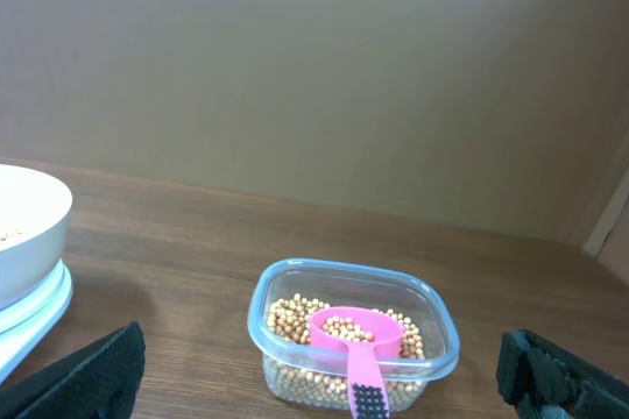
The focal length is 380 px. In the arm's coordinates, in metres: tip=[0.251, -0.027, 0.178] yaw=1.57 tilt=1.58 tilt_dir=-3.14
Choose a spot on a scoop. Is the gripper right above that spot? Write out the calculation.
Scoop: pixel (367, 389)
Spot straight below the gripper: below the picture
Offset right in the picture ≈ 0.040 m
Offset up in the picture ≈ 0.078 m
Picture right, in the arm's axes = (cos(yaw), sin(yaw)) = (cos(1.57), sin(1.57)) = (0.001, 1.000)
Picture up, in the arm's axes = (-sin(yaw), cos(yaw)) = (-1.000, 0.001)
Move = offset right · picture right + offset up · picture up = 0.040 · (0.001, 1.000) + 0.078 · (-1.000, 0.001) = (-0.078, 0.040) m
New position = tip + move = (0.251, -0.027) + (-0.078, 0.040) = (0.173, 0.013) m
Length of the move = √((-0.078)² + 0.040²) = 0.088 m
Lined up (within 0.02 m)? 0.088 ≥ 0.02, so no
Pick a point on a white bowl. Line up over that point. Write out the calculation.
White bowl: pixel (12, 196)
Spot straight below the gripper: below the picture
Offset right in the picture ≈ -0.274 m
Offset up in the picture ≈ 0.241 m
Picture right, in the arm's axes = (cos(yaw), sin(yaw)) = (cos(1.57), sin(1.57)) = (0.001, 1.000)
Picture up, in the arm's axes = (-sin(yaw), cos(yaw)) = (-1.000, 0.001)
Move = offset right · picture right + offset up · picture up = -0.274 · (0.001, 1.000) + 0.241 · (-1.000, 0.001) = (-0.241, -0.274) m
New position = tip + move = (0.251, -0.027) + (-0.241, -0.274) = (0.010, -0.301) m
Length of the move = √((-0.241)² + (-0.274)²) = 0.365 m
Lined up already (within 0.02 m)? 0.365 ≥ 0.02, so no
